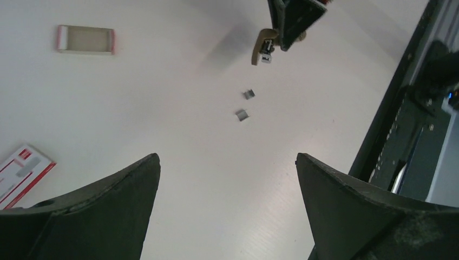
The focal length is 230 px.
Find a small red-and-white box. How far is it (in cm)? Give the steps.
Pixel: (27, 165)
Edge pixels: (4, 162), (30, 188)
Size in the image = √((30 - 4)² + (188 - 162)²) = 37 px
True size ≈ 4.1 cm
Depth = focal length × true size / size in the image = 230 × 4.1 / 37 = 25.5 cm
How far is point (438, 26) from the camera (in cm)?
57.0
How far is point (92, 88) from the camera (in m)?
0.32
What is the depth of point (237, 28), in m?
0.41
